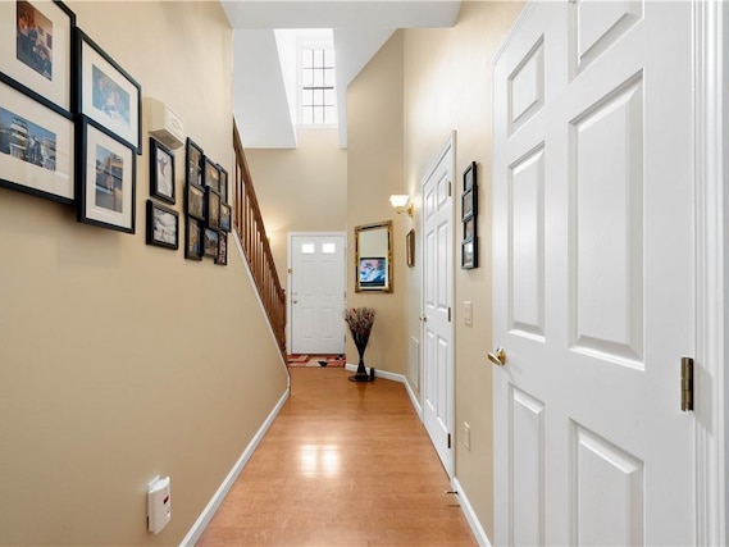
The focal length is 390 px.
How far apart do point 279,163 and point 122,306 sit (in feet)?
18.7

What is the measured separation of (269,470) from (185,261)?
57.8 inches

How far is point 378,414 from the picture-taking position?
3528mm

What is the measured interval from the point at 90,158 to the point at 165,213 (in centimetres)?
51

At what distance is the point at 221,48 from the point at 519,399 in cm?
237

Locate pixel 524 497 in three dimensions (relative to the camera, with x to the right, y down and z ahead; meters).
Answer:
(0.52, 0.73, 1.28)

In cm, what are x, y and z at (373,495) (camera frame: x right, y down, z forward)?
(5, 123, 218)

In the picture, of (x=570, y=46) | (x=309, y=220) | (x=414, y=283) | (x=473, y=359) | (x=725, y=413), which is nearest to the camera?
(x=725, y=413)

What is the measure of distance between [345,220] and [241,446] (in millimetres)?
4561

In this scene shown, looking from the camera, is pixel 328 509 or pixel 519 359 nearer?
pixel 519 359

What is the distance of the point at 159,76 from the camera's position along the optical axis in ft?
5.01

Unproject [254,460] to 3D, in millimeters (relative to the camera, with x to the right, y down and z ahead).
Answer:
(-724, 1226, 2561)

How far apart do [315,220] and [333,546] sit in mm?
5252

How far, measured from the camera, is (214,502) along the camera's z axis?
196cm

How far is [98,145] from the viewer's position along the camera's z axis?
3.52 feet

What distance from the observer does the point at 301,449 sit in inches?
108

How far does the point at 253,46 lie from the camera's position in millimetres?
4679

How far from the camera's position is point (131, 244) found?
51.6 inches

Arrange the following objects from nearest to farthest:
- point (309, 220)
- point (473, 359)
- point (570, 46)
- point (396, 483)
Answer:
point (570, 46)
point (473, 359)
point (396, 483)
point (309, 220)

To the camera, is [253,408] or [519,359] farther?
[253,408]

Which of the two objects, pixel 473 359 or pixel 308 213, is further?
pixel 308 213

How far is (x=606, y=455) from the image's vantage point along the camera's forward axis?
2.93ft

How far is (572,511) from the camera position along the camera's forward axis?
1.02 metres
